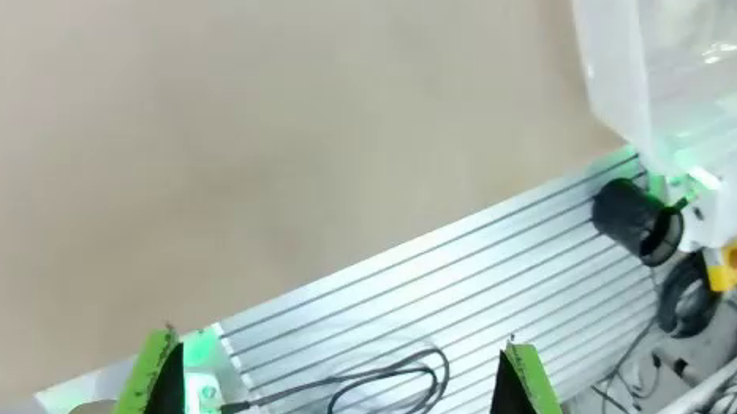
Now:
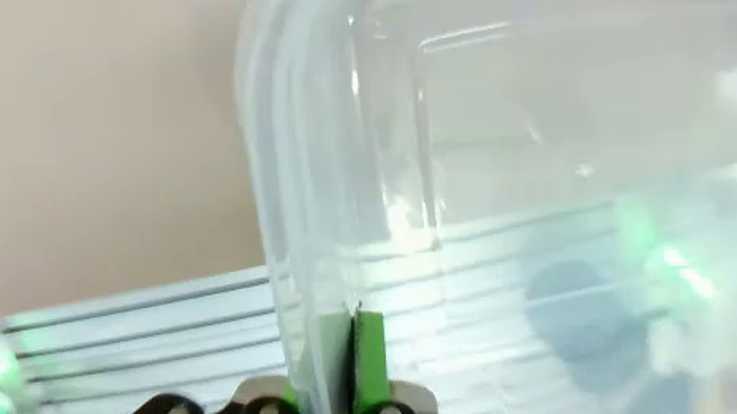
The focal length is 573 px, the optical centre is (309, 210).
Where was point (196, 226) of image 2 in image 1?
[440, 189]
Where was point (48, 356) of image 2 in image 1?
[243, 331]
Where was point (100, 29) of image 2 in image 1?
[377, 66]
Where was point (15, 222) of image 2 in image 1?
[311, 212]
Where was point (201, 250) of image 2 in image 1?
[443, 205]
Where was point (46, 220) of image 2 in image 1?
[337, 206]
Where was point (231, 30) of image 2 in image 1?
[460, 60]
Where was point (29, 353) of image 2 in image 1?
[227, 333]
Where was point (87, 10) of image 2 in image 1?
[368, 54]
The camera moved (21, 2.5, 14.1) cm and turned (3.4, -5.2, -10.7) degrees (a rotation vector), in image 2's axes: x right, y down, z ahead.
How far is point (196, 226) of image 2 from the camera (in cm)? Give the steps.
Match in image 1: (440, 189)
Lens distortion: small
Without the rotation = (440, 189) rotated by (-3.4, 5.2, 10.7) degrees = (494, 253)
Shift in x = 494 - 196 = 298 px
Pixels from centre = 494 - 309 = 185 px
Depth = (focal length × move right - pixels from centre × move ahead) / shift = (573 × 21 - 185 × 14.1) / 298 = (12033 - 2608.5) / 298 = 9424.5 / 298 = 31.6 cm
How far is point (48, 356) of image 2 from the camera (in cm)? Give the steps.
Match in image 1: (243, 331)
Lens distortion: too large to triangulate
Depth by eye ≈ 49.5 cm
